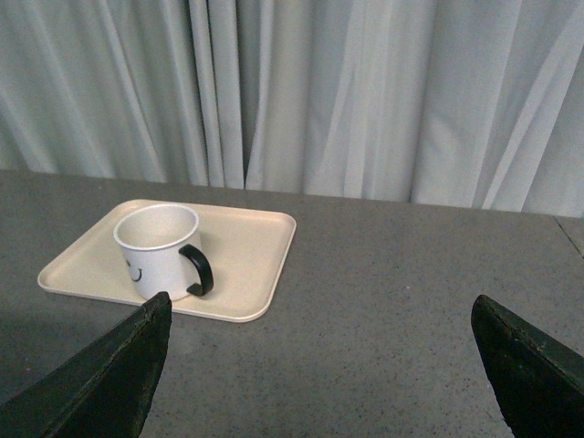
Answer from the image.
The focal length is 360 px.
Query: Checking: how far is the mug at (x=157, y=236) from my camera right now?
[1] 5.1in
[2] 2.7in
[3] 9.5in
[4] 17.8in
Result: 4
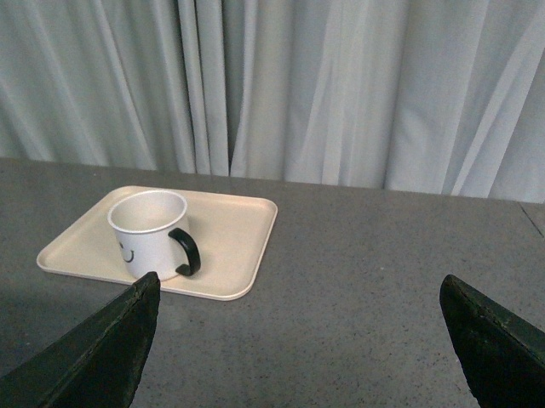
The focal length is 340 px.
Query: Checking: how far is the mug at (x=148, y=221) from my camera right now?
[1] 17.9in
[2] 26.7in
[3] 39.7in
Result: 1
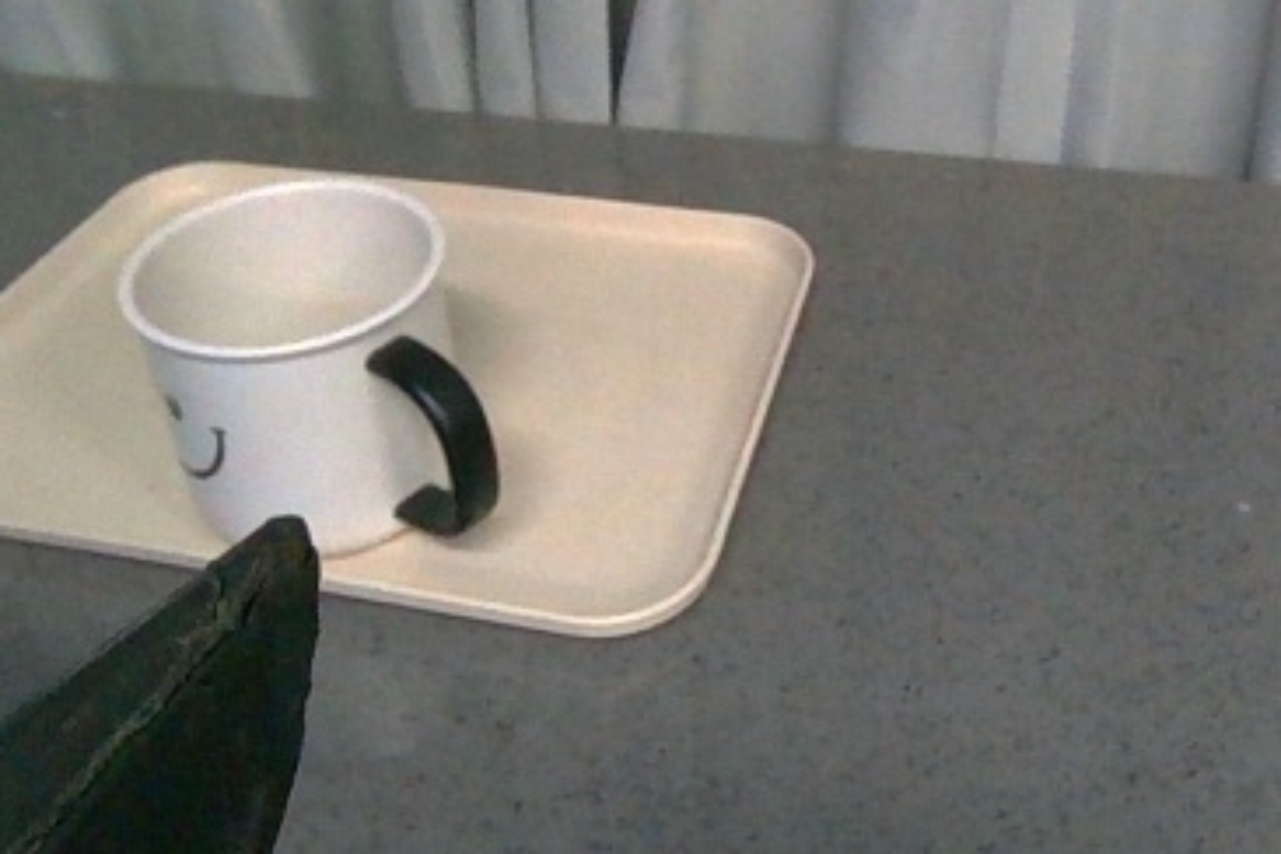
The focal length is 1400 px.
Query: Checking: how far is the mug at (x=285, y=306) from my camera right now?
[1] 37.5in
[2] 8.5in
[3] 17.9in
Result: 3
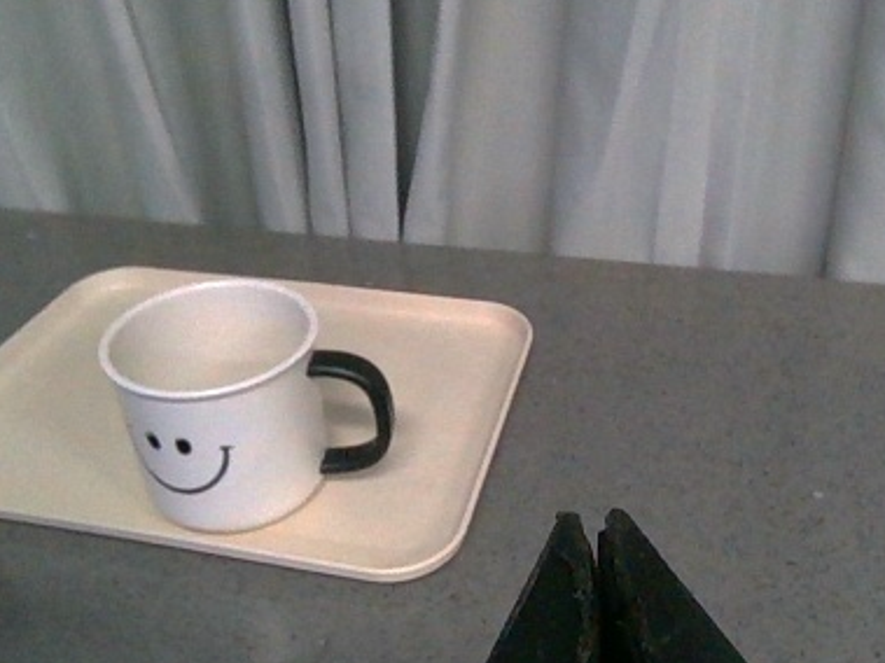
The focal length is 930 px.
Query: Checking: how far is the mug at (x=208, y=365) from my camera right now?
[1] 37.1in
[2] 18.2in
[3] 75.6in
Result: 2
